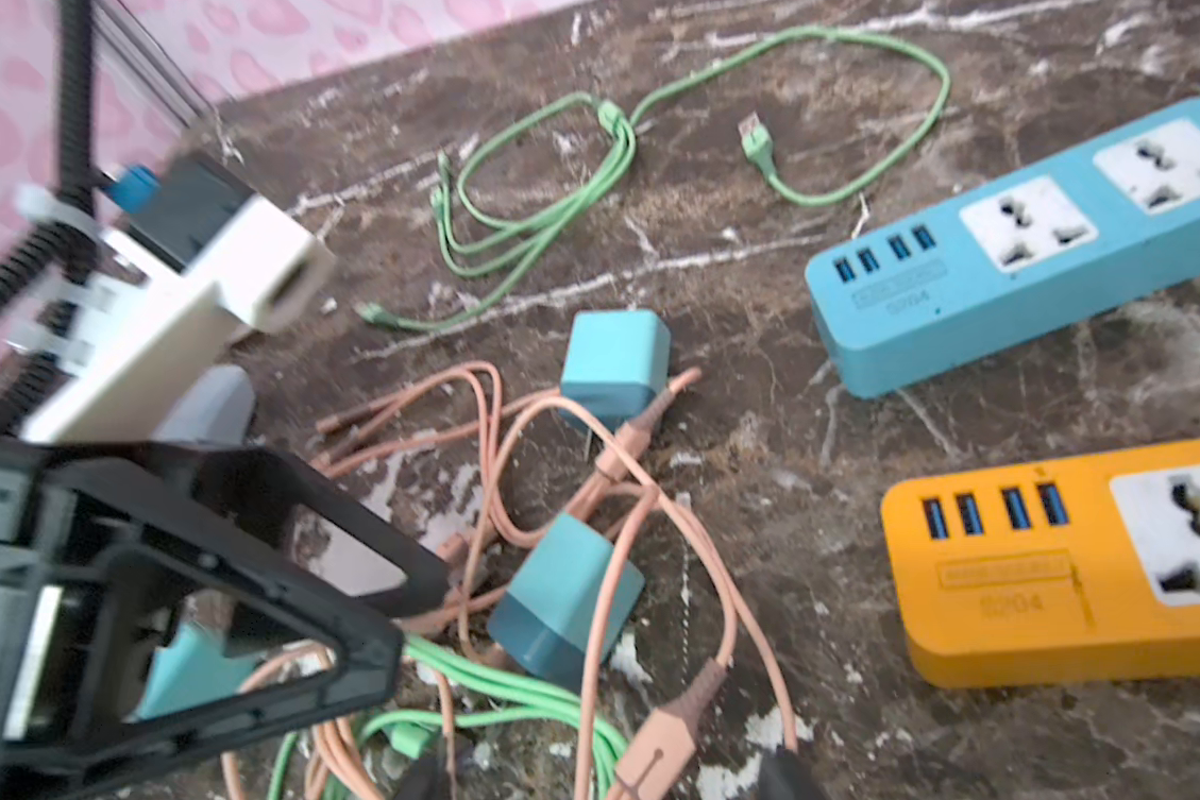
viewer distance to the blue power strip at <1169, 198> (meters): 0.247
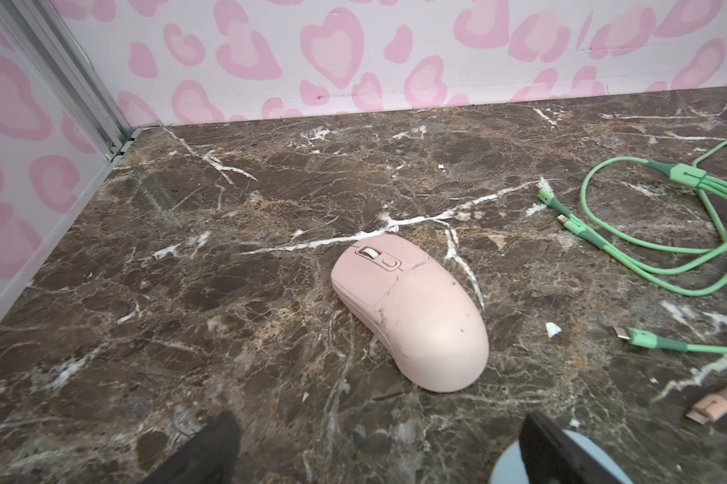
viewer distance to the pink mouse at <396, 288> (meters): 0.167
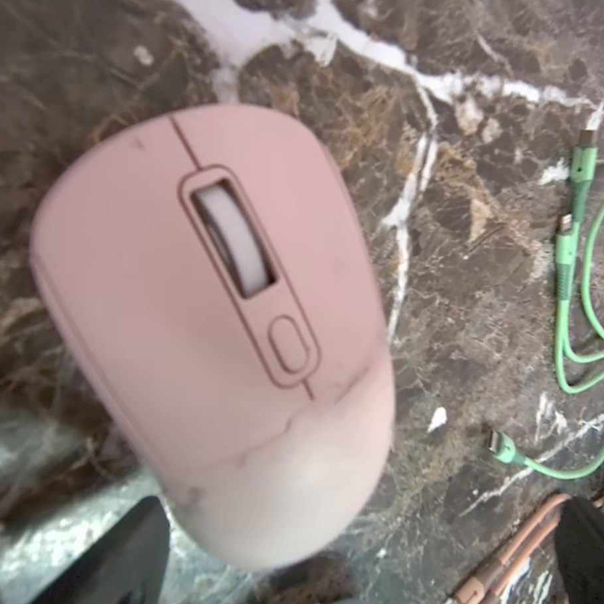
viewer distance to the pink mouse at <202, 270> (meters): 0.075
